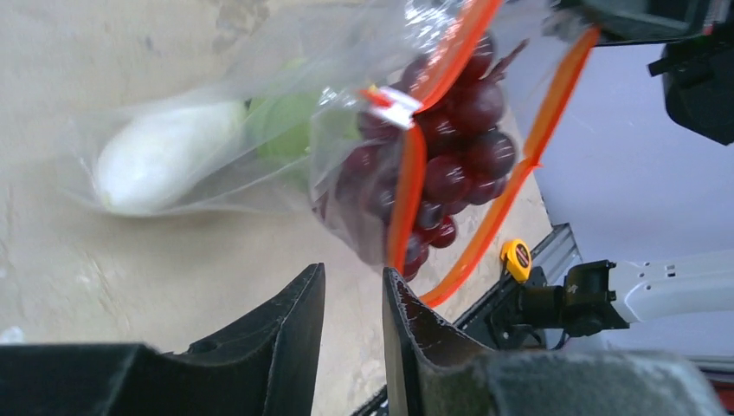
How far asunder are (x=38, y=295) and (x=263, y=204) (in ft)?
0.529

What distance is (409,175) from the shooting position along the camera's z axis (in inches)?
5.91

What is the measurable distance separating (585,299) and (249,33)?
50.2 centimetres

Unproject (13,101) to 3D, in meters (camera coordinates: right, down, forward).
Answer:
(-0.232, -0.070, 0.239)

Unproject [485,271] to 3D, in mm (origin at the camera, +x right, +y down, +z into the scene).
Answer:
(169, 92, 555)

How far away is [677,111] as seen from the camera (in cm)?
26.8

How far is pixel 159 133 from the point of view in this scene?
0.225m

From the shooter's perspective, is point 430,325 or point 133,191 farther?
point 133,191

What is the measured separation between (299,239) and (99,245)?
0.157 meters

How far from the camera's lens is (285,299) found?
0.102 m

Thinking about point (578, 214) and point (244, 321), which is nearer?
point (244, 321)

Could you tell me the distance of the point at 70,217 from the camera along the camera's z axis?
0.806ft

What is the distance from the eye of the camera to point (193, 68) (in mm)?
325

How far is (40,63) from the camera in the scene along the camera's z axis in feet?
0.830

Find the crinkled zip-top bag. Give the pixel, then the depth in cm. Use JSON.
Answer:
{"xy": [285, 52], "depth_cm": 39.6}

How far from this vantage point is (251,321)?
0.087 meters

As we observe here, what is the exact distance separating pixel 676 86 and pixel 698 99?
0.052 feet

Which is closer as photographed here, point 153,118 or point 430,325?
point 430,325
